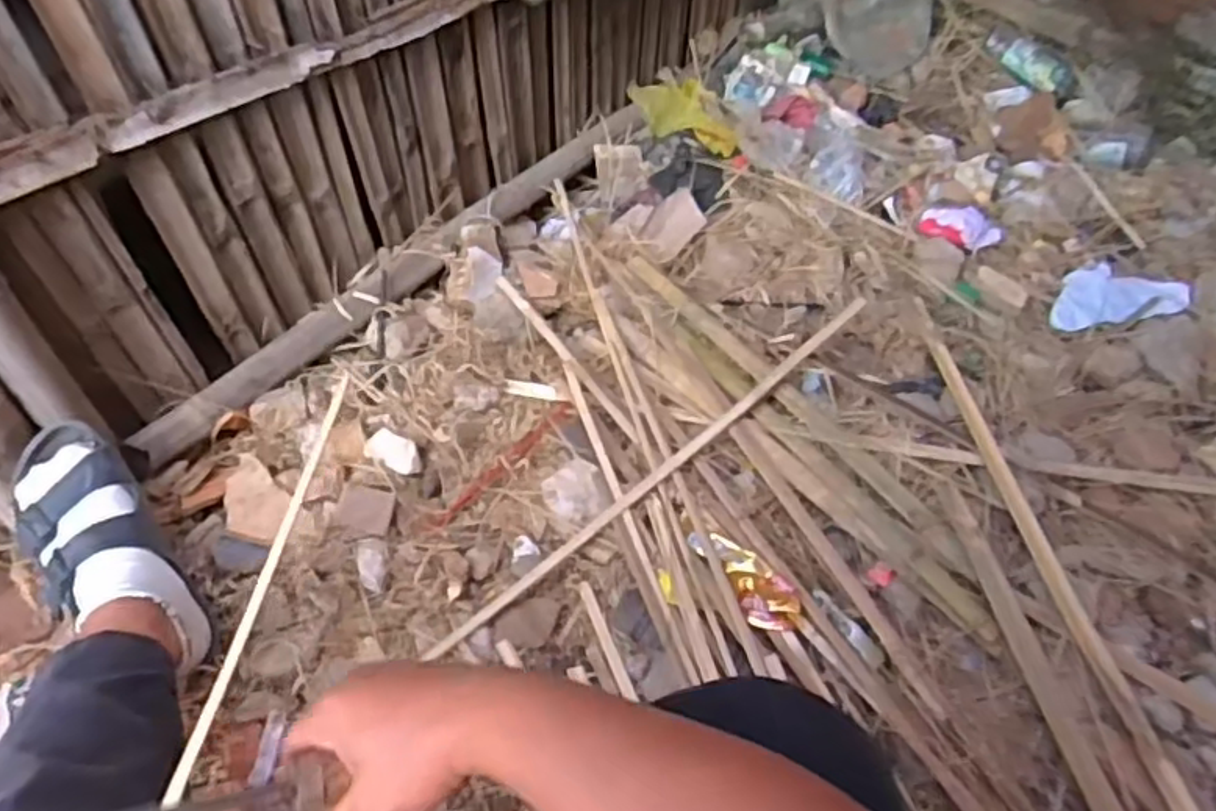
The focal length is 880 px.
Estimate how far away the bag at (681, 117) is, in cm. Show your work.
Edge pixels: (628, 95), (737, 132)
True size: about 17.8 cm
Size in pixels = sqrt((737 - 628)^2 + (132 - 95)^2) = 115 px
Distance from the camera = focal length * true size / size in pixels = 880 * 17.8 / 115 = 136.2 cm
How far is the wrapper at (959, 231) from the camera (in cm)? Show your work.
Edge pixels: (923, 211), (1001, 241)
True size: about 11.4 cm
Size in pixels = sqrt((1001 - 923)^2 + (241 - 211)^2) = 84 px
Distance from the camera = focal length * true size / size in pixels = 880 * 11.4 / 84 = 119.4 cm
